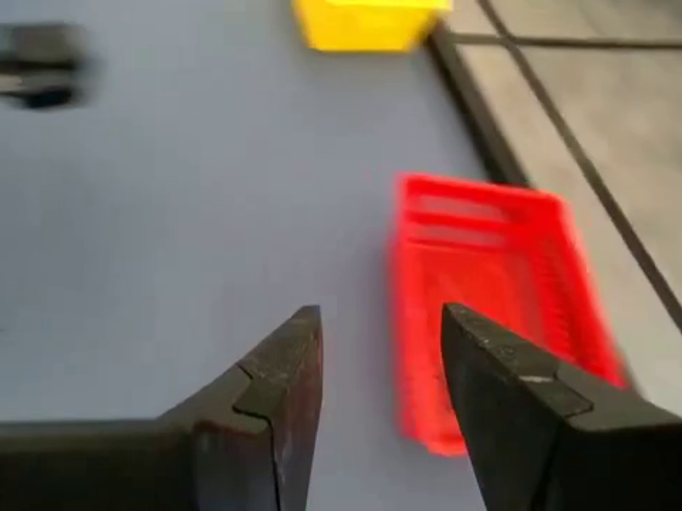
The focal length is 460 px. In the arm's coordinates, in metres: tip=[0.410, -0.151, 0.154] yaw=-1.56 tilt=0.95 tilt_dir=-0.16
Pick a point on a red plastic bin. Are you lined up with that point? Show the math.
Red plastic bin: pixel (486, 253)
Spot straight below the gripper: (287, 448)
Error right in the picture ≈ 0.131 m
Error up in the picture ≈ 0.133 m
Picture right, in the arm's axes = (cos(yaw), sin(yaw)) = (cos(-1.56), sin(-1.56)) = (0.011, -1.000)
Picture up, in the arm's axes = (-sin(yaw), cos(yaw)) = (1.000, 0.011)
Move = error right * picture right + error up * picture up = 0.131 * (0.011, -1.000) + 0.133 * (1.000, 0.011) = (0.134, -0.130) m
New position = tip + move = (0.410, -0.151) + (0.134, -0.130) = (0.544, -0.281) m
Distance to move = sqrt(0.134^2 + (-0.130)^2) = 0.187 m
Lined up (within 0.02 m)? 0.187 >= 0.02, so no
